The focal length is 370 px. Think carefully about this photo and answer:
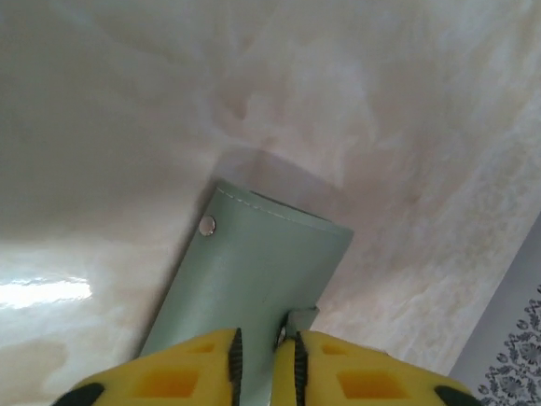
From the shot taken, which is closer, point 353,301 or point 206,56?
point 206,56

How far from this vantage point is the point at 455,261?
1.108ft

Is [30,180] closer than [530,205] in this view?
Yes

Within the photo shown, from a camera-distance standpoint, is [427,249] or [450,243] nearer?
[427,249]

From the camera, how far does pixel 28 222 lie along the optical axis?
91 mm

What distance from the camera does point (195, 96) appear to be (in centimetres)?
10.7

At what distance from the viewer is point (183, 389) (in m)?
0.070

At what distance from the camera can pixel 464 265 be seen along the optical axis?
36.3 centimetres

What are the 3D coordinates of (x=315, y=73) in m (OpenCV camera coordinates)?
(0.016, -0.047, 0.134)

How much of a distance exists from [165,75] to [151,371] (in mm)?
74

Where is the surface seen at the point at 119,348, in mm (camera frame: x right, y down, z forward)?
(-53, 51, 125)

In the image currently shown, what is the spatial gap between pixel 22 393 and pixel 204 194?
8.2cm

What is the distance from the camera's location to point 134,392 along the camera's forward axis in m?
0.061

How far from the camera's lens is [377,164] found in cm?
18.5

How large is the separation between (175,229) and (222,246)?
1.7cm

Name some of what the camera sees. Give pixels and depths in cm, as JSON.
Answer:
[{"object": "card holder", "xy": [255, 267], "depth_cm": 12.9}]

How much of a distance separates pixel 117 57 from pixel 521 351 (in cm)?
63.8

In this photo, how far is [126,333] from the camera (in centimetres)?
12.5
